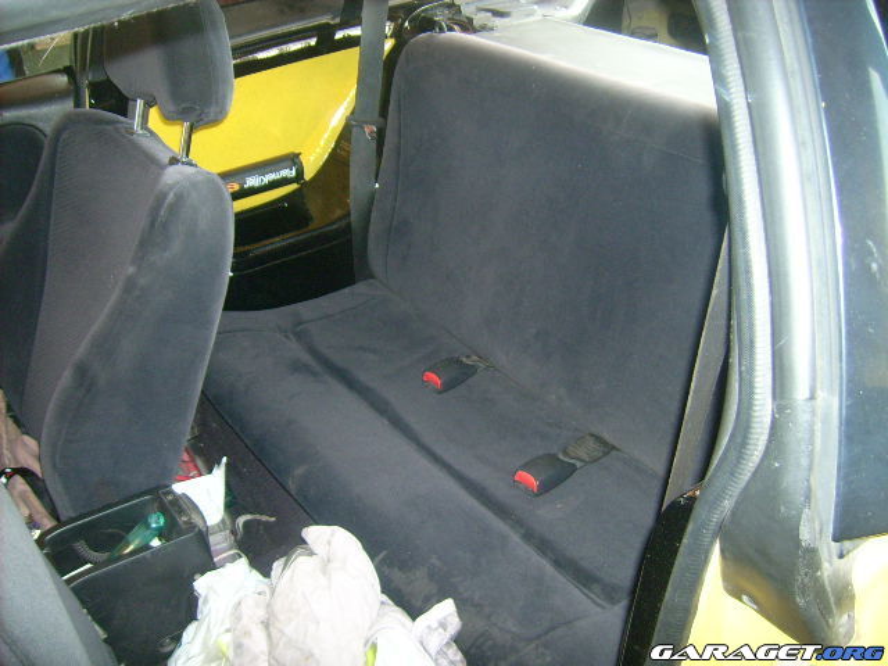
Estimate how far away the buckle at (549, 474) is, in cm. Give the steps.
Endpoints: (513, 480), (578, 467)
Physical size: about 9.4 cm
Size in the image = sqrt((578 - 513)^2 + (480 - 467)^2) = 66 px
Focal length: about 900 px
Distance = focal length * physical size / size in the image = 900 * 9.4 / 66 = 128.2 cm
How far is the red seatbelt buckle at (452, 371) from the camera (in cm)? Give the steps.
Endpoints: (426, 386), (478, 357)
Physical size: about 9.8 cm
Size in the image = sqrt((478 - 426)^2 + (386 - 357)^2) = 60 px
Distance = focal length * physical size / size in the image = 900 * 9.8 / 60 = 147.0 cm
